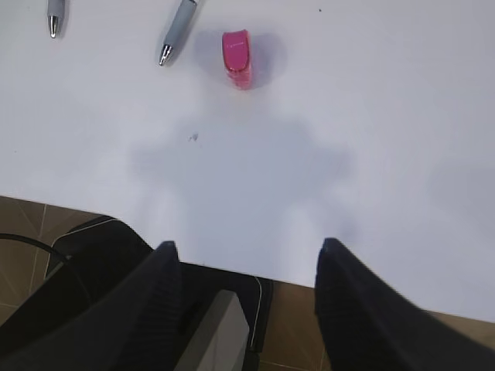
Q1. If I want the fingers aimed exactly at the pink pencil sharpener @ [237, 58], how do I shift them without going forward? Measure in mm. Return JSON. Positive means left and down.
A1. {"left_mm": 2, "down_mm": -35}

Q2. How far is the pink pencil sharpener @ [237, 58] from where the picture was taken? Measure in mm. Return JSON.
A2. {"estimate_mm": 262}

